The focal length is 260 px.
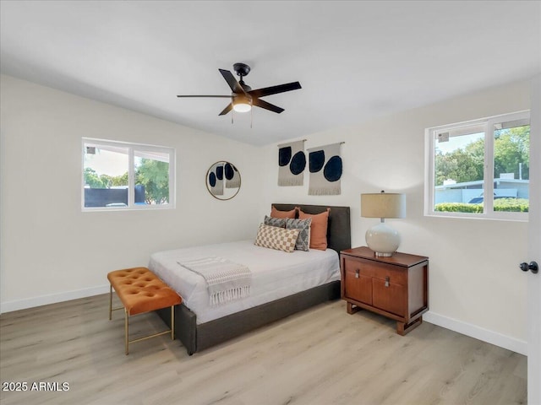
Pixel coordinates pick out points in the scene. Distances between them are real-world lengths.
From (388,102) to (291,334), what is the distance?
8.43 feet

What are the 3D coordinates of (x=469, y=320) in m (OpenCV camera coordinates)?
(1.88, 1.12, 2.48)

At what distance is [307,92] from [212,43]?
109cm

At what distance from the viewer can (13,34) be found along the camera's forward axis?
2225 millimetres

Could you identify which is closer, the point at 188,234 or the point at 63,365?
the point at 63,365

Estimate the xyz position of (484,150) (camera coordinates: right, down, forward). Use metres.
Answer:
(2.04, -0.49, 2.50)

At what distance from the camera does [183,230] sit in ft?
13.8

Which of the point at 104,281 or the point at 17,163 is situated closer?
the point at 17,163

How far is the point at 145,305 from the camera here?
2.09 m

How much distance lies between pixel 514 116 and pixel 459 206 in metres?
0.91

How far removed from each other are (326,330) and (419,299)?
99 centimetres

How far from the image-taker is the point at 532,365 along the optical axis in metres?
1.41

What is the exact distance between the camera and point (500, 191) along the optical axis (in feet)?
7.88

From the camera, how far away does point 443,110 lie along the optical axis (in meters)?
2.66

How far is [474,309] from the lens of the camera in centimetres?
246

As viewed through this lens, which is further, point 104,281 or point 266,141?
point 266,141

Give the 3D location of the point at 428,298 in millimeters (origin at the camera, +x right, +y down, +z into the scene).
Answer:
(1648, 1003, 2742)

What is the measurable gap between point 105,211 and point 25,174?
91 cm

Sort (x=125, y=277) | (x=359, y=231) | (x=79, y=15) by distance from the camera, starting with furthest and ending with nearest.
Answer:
(x=359, y=231) → (x=125, y=277) → (x=79, y=15)

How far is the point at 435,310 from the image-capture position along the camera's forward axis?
8.92ft

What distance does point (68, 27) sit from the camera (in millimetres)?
2098

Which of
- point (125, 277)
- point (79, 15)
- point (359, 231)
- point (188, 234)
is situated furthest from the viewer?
point (188, 234)

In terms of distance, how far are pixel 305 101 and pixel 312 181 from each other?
1398 mm
